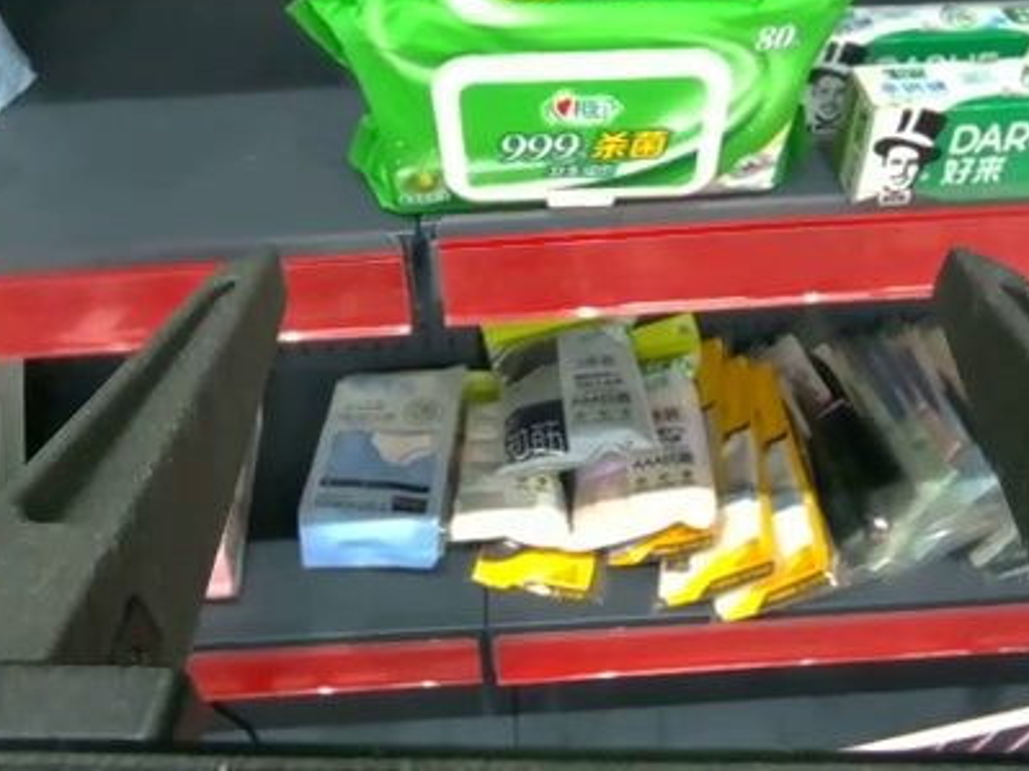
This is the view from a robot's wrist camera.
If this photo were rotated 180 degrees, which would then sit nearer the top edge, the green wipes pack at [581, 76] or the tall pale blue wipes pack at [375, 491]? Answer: The tall pale blue wipes pack.
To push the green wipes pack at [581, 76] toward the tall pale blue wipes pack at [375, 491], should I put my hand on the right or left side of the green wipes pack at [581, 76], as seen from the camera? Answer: Right.
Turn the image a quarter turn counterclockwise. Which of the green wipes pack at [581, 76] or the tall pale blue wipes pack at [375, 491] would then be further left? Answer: The green wipes pack.
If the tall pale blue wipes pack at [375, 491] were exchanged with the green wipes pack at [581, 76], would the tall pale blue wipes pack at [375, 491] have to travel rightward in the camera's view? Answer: Yes.
